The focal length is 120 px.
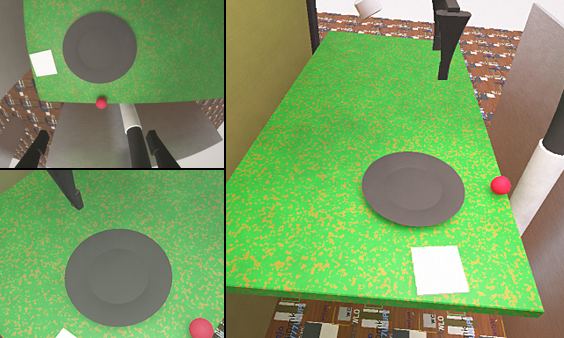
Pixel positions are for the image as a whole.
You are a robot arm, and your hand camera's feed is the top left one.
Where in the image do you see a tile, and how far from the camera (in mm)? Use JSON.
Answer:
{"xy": [44, 63], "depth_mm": 349}

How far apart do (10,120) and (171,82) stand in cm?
248.2

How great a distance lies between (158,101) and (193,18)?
37.9cm

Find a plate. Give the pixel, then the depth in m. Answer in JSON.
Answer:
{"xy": [99, 48], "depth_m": 0.350}

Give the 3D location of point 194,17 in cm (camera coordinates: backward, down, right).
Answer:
(-31.7, -24.1, 31.4)

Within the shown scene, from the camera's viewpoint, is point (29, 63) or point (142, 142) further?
point (29, 63)

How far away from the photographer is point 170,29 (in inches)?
13.36

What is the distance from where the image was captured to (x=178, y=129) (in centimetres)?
71.8

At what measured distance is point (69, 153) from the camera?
521 mm

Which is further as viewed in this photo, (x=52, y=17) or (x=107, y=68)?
(x=107, y=68)

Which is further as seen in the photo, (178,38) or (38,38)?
(178,38)

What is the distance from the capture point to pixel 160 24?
32.9cm

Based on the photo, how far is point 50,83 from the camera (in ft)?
1.31

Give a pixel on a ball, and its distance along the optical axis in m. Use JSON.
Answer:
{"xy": [101, 102], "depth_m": 0.422}

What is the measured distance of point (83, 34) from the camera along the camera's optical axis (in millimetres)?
321

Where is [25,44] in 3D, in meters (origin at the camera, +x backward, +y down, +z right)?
(-0.617, -0.272, -0.582)

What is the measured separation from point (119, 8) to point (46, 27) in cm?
23.2

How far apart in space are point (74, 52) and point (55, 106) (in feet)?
4.89

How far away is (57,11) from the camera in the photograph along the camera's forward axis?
10.82 inches

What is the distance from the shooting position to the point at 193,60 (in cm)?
41.0
